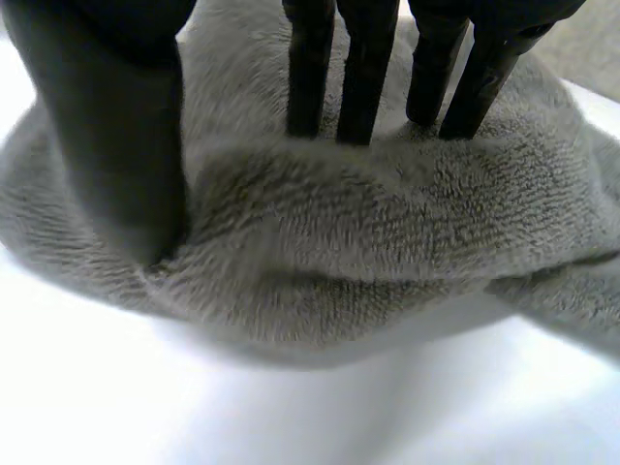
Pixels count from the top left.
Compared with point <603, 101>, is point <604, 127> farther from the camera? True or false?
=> false
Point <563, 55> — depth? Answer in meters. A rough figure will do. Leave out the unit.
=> 0.61
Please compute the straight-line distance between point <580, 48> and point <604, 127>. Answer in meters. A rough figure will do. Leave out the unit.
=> 0.21
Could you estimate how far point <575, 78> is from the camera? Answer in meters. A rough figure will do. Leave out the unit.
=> 0.60
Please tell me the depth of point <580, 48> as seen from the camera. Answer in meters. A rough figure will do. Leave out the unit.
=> 0.59
